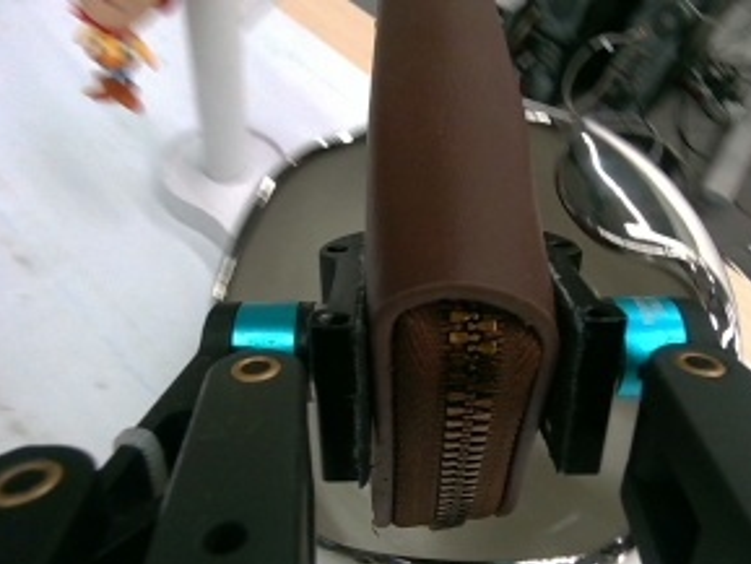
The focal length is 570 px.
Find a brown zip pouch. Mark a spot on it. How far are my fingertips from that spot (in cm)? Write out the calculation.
Where the fingertips would meet: pixel (444, 344), depth ~ 11.2 cm
Brown zip pouch: pixel (458, 292), depth ~ 8.3 cm
Ahead = object depth - fingertip depth = 8.3 - 11.2 = -2.9 cm
Right of the fingertips ~ 0.0 cm
Down from the fingertips ~ -0.9 cm
Total distance = sqrt(ahead**2 + right**2 + down**2) = sqrt((-2.9)**2 + 0.0**2 + (-0.9)**2) = 3.0 cm
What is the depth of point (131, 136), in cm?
27.6
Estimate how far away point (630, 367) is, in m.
0.09
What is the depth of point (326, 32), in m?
0.36
